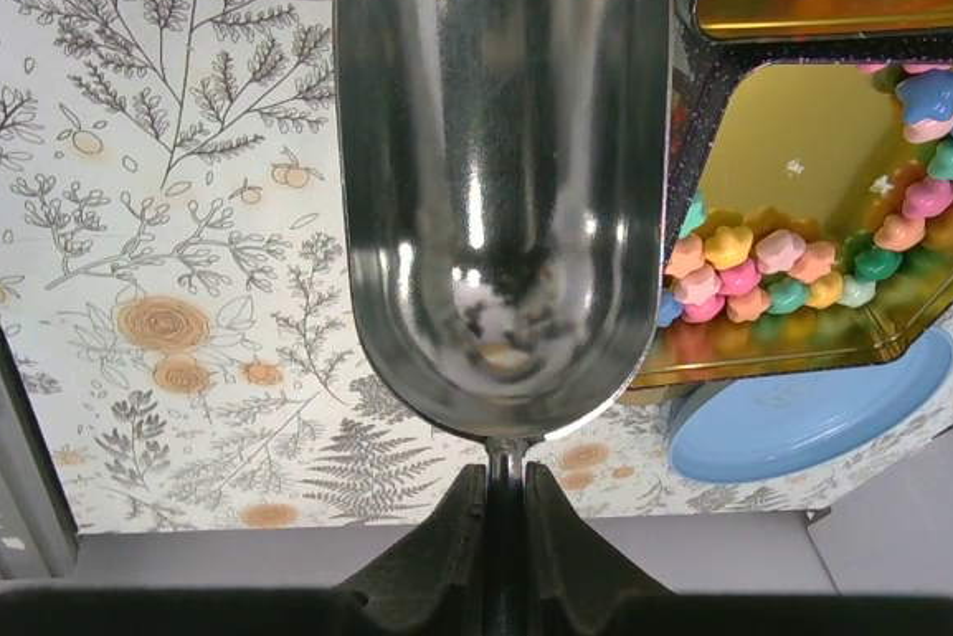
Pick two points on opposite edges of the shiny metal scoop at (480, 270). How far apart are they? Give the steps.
Real size ~ 6.0 cm
Endpoints: (350, 270), (659, 270)
Apparent size = 659 - 350 = 309 px
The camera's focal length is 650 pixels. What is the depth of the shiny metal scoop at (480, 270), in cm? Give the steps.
Distance from the camera = focal length * real size / apparent size = 650 * 6.0 / 309 = 12.6 cm
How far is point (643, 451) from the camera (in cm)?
51.2
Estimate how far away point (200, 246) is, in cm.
26.8
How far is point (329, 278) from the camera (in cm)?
29.7
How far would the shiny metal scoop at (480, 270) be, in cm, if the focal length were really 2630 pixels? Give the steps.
Distance from the camera = focal length * real size / apparent size = 2630 * 6.0 / 309 = 51.1 cm
